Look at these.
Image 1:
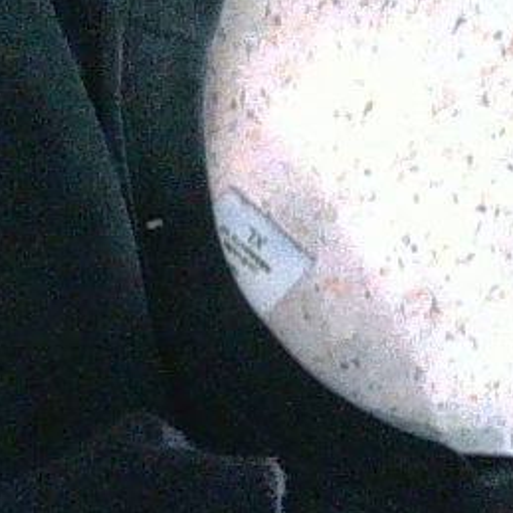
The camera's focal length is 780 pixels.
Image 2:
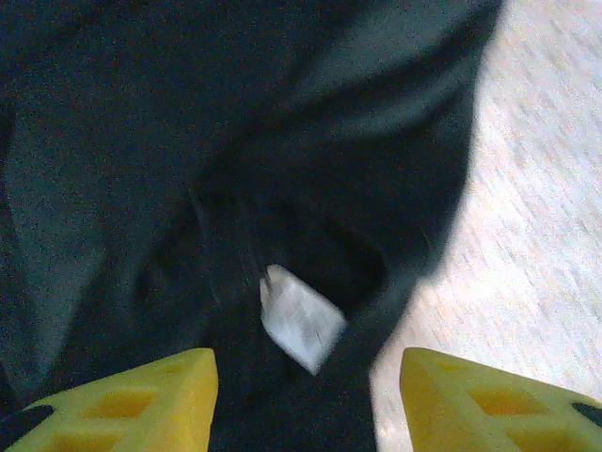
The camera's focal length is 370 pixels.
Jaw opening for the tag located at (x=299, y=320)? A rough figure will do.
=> 5cm.
